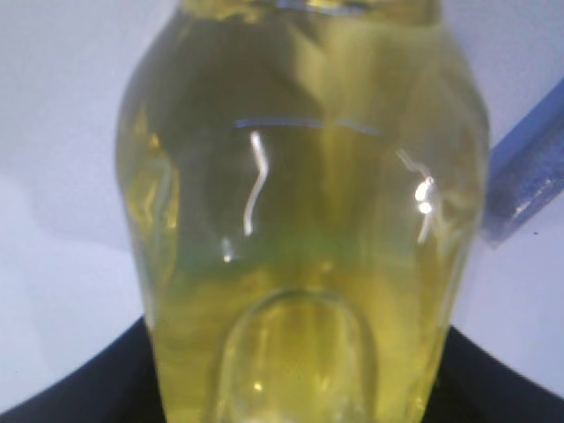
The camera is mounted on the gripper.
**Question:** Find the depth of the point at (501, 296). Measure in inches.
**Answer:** Looks like 5.6 inches.

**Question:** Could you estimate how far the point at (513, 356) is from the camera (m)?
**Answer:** About 0.155 metres from the camera.

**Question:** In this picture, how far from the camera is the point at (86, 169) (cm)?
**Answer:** It's about 12.4 centimetres away.

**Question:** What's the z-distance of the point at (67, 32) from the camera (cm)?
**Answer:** Estimated at 10.8 centimetres.

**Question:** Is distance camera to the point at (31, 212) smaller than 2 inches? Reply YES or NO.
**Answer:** NO

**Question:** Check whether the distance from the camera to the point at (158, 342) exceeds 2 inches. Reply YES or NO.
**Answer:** YES

